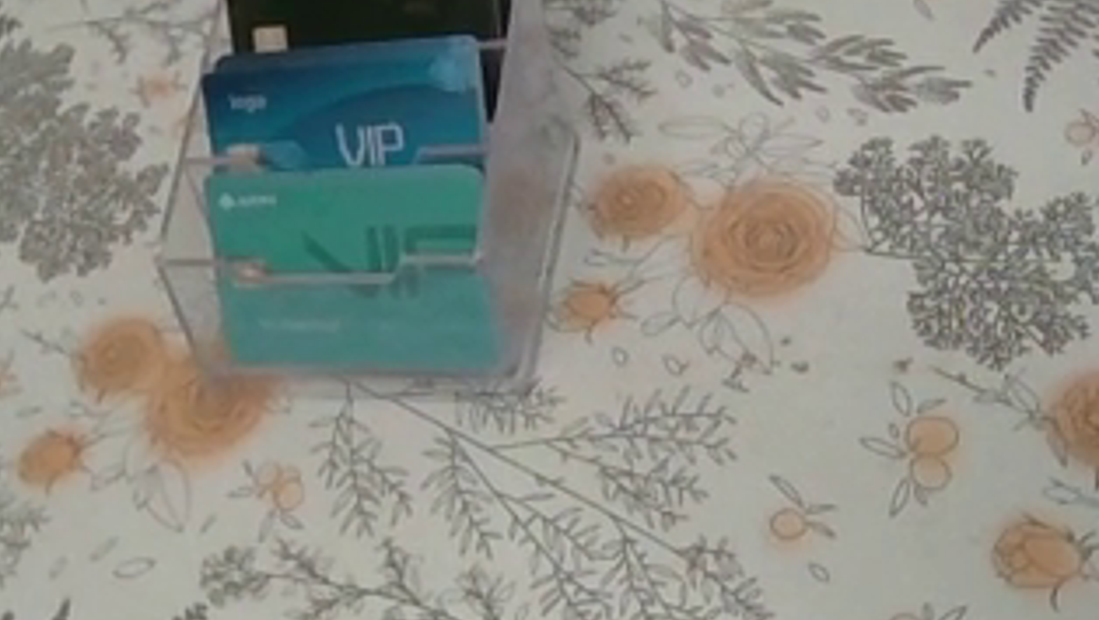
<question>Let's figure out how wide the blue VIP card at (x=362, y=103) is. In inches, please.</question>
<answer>About 1.4 in.</answer>
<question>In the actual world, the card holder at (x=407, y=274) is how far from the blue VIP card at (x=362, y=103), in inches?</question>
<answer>About 2.2 in.</answer>
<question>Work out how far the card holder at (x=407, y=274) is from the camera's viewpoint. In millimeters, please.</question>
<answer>About 385 mm.</answer>
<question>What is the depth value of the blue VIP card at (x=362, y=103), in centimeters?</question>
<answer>About 40.2 cm.</answer>
